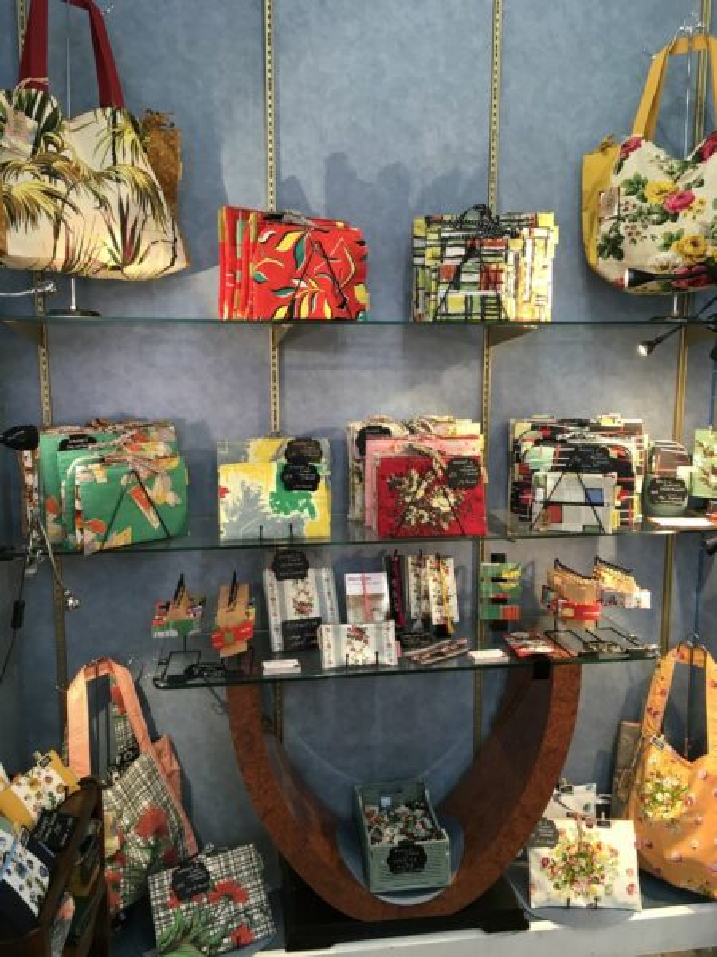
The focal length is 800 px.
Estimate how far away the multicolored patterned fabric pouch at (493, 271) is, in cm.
185.7
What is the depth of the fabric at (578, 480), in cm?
200.9
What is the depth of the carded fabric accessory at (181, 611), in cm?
206.6
